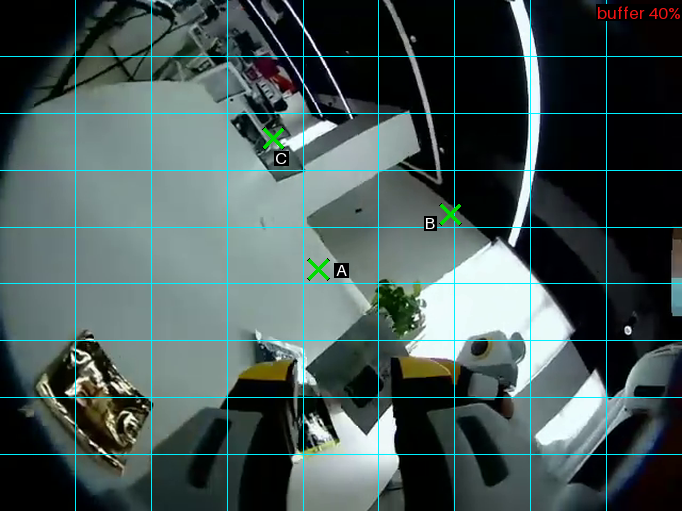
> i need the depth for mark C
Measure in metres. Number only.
2.683
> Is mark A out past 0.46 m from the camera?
yes
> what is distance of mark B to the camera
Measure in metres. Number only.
3.131
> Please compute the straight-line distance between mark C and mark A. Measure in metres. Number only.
2.664
